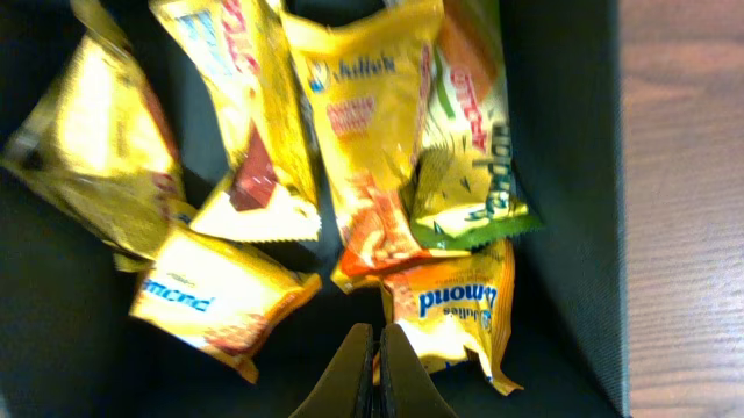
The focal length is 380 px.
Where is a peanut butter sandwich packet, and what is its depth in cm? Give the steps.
Location: (91, 152)
Endpoints: (49, 200), (149, 88)
Apparent span = sqrt((149 - 49)**2 + (200 - 88)**2) = 150 px
Actual span ~ 5.5 cm
Depth = focal length * actual span / apparent span = 380 * 5.5 / 150 = 13.9 cm
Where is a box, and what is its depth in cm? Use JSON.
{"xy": [91, 364], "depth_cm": 14.9}
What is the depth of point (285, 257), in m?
0.184
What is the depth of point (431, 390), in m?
0.061
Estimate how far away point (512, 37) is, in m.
0.154
